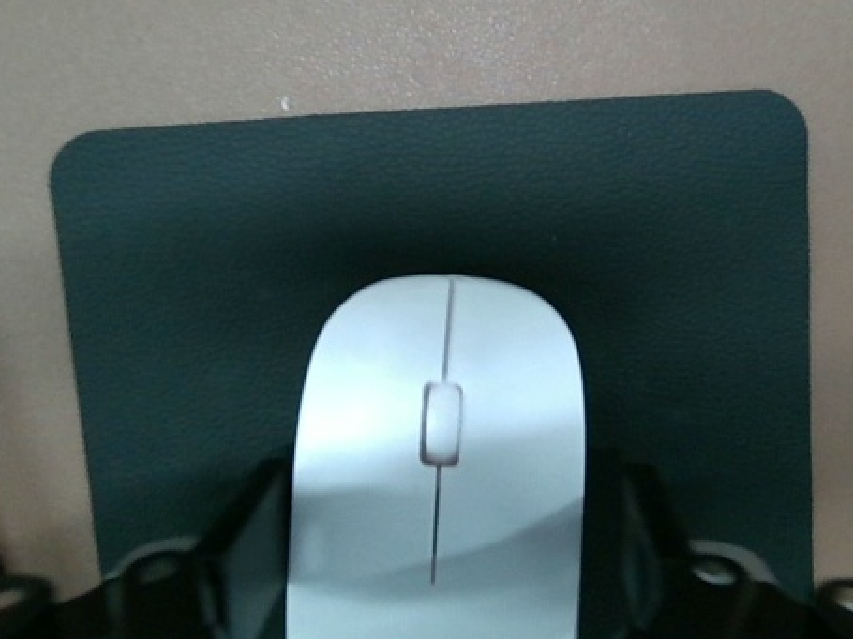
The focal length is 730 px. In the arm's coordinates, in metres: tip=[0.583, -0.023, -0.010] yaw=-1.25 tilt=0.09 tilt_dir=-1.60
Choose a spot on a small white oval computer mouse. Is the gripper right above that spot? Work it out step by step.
Small white oval computer mouse: pixel (437, 473)
Spot straight below the gripper: (457, 492)
Error right in the image ~ -0.004 m
Error up in the image ~ 0.016 m
Image right, in the arm's axes = (cos(yaw), sin(yaw)) = (cos(-1.25), sin(-1.25)) = (0.315, -0.949)
Image up, in the arm's axes = (-sin(yaw), cos(yaw)) = (0.949, 0.315)
Move = error right * image right + error up * image up = -0.004 * (0.315, -0.949) + 0.016 * (0.949, 0.315) = (0.014, 0.009) m
Goal = tip + move = (0.583, -0.023) + (0.014, 0.009) = (0.597, -0.014) m
Length of the move = sqrt(0.014**2 + 0.009**2) = 0.017 m
Lined up (within 0.02 m)? 0.017 < 0.02, so yes
